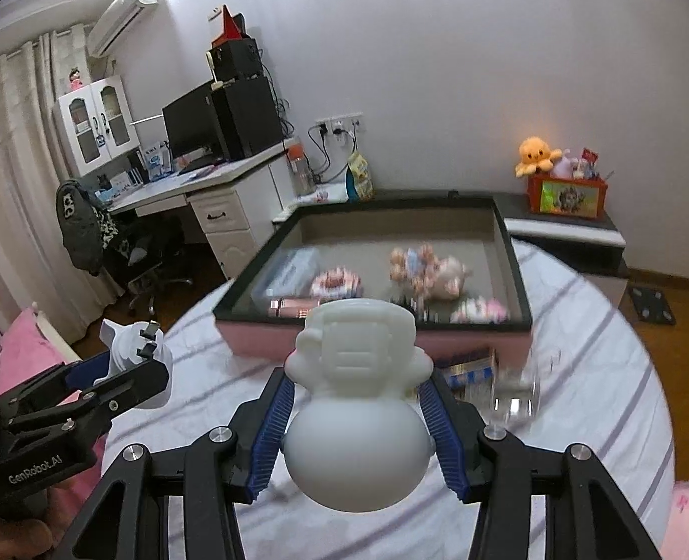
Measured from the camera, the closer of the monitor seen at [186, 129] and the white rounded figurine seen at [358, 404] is the white rounded figurine.
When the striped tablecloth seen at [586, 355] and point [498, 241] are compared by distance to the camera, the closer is the striped tablecloth seen at [586, 355].
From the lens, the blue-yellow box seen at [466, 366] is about 8.0 inches away.
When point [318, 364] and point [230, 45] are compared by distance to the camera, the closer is point [318, 364].
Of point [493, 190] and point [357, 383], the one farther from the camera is point [493, 190].
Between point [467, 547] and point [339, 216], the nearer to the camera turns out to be point [467, 547].
